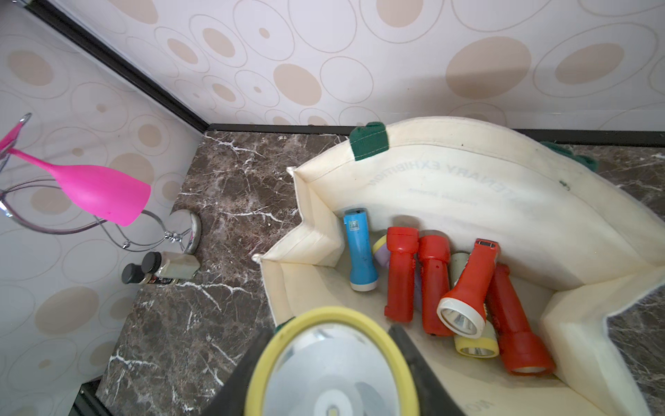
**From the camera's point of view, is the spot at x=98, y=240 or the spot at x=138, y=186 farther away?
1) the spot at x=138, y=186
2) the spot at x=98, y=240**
2

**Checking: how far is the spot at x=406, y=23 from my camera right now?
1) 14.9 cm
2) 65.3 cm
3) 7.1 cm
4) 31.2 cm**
4

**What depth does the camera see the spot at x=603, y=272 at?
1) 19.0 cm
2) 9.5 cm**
1

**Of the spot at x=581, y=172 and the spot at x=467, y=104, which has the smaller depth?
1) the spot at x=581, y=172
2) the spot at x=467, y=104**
1

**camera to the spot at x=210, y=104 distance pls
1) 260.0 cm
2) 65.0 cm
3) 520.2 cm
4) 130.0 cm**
2

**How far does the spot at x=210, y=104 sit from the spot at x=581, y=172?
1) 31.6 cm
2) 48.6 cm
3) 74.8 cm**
3

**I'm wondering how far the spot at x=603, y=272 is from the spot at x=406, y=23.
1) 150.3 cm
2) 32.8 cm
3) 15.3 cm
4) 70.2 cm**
2

